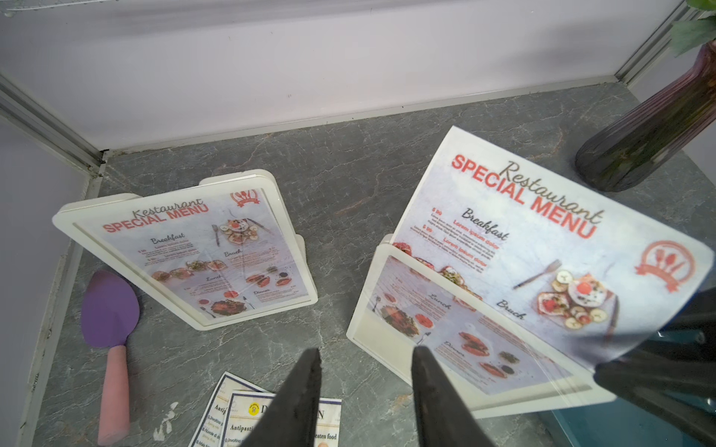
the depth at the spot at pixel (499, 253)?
Seen from the camera, the spot at pixel (499, 253) lies at a depth of 5.8 in.
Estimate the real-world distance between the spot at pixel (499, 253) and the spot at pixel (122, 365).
The distance separating the spot at pixel (499, 253) and the spot at pixel (122, 365) is roughly 17.7 in.
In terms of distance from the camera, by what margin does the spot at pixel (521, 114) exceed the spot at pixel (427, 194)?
Depth-wise, the spot at pixel (521, 114) exceeds the spot at pixel (427, 194) by 15.0 in.
